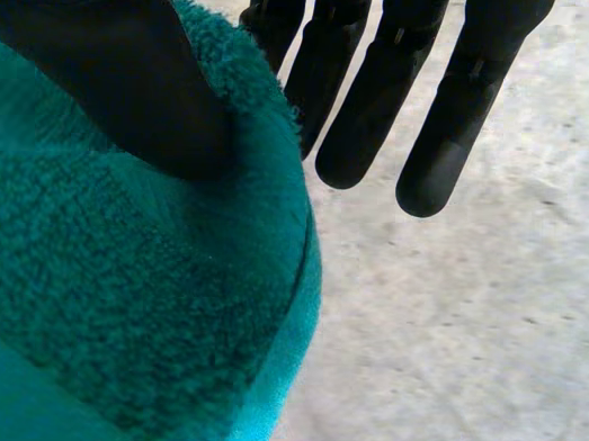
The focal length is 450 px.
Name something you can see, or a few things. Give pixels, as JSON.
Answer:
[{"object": "green towel", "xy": [95, 294]}]

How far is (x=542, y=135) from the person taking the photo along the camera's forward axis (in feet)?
1.747

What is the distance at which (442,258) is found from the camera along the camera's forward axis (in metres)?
0.558

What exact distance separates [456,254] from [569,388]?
189mm

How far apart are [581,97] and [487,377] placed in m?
0.350

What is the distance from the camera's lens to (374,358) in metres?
0.576

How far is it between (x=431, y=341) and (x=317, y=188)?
245 mm

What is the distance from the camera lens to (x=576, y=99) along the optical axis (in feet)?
1.720

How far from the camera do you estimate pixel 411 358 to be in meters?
0.562

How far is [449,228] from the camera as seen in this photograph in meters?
0.557

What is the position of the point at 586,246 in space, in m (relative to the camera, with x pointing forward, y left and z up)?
(0.513, -0.333, -0.030)

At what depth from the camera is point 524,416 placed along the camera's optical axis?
1.719 ft

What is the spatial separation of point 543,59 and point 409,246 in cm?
28.3

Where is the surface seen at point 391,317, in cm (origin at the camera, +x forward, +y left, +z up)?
(57.3, -12.3, -12.3)

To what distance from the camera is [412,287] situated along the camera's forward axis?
567mm
